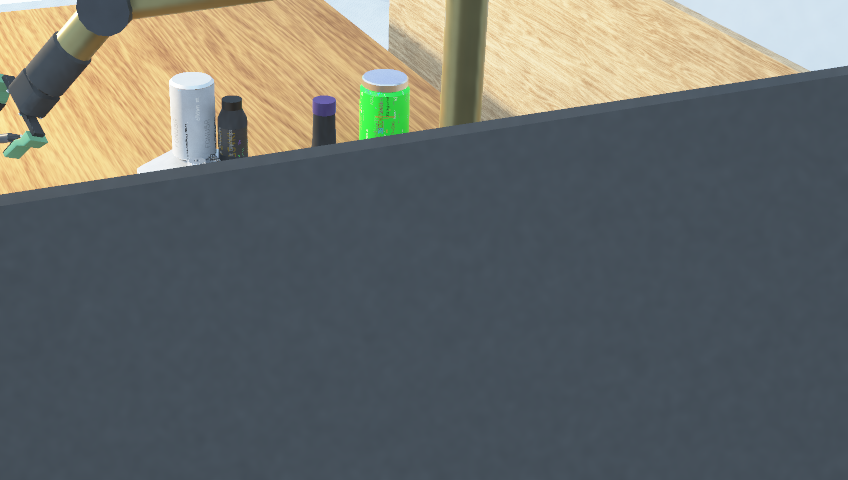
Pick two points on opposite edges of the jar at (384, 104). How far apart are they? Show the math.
True size ≈ 8.1 cm
Opposite edges: (360, 104), (409, 104)
Apparent size = 409 − 360 = 49 px
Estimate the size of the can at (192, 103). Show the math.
True size ≈ 12.4 cm
Opposite edges: (191, 72), (195, 156)
Apparent size = √((195 − 191)² + (156 − 72)²) = 84 px
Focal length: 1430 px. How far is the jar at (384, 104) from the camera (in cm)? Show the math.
Depth = focal length × true size ÷ apparent size = 1430 × 8.1 ÷ 49 = 236.4 cm
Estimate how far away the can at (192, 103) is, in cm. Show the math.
Depth = focal length × true size ÷ apparent size = 1430 × 12.4 ÷ 84 = 211.1 cm
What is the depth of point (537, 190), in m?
1.255
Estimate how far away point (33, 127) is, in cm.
156.8
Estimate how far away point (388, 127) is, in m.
2.361
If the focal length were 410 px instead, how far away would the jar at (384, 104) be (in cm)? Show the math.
Depth = focal length × true size ÷ apparent size = 410 × 8.1 ÷ 49 = 67.8 cm
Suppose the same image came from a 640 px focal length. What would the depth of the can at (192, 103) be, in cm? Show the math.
Depth = focal length × true size ÷ apparent size = 640 × 12.4 ÷ 84 = 94.5 cm
